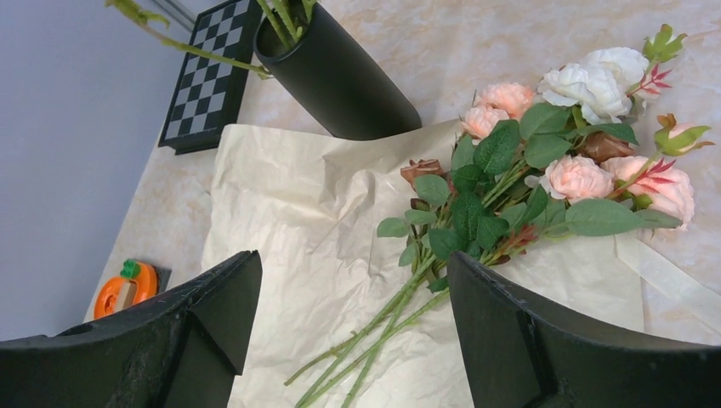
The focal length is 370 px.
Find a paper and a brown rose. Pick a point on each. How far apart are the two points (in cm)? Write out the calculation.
Paper: pixel (306, 190), depth ≈ 46.3 cm
Brown rose: pixel (424, 167), depth ≈ 40.4 cm
Gap across the image ≈ 14.0 cm
Depth gap = 46.3 − 40.4 = 5.9 cm
Straight-line distance = √(gap across the image² + depth gap²) = √(14.0² + 5.9²) = 15.2 cm
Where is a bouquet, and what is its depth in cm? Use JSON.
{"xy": [549, 178], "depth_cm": 31.7}
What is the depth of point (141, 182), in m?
0.76
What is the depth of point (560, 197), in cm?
30.7
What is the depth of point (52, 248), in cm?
70.1
